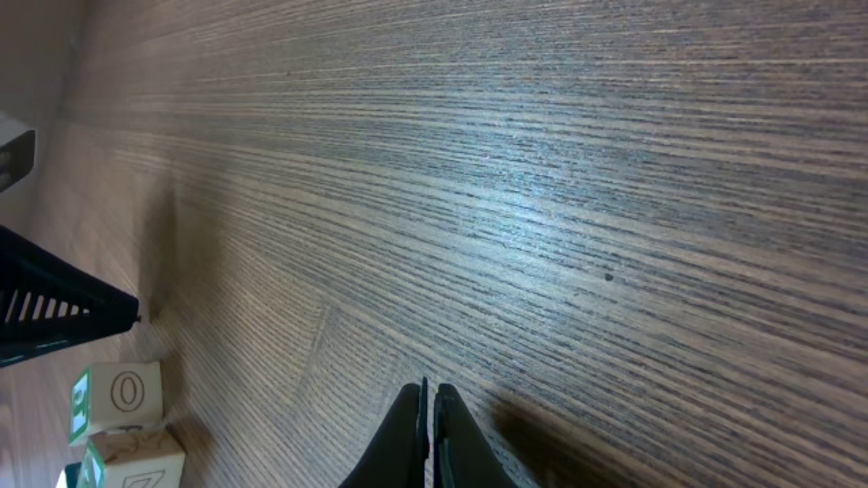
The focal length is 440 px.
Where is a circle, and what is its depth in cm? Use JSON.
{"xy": [128, 385], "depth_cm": 20.6}
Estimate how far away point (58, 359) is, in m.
0.352
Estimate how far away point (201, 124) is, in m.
0.235
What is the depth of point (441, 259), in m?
0.116
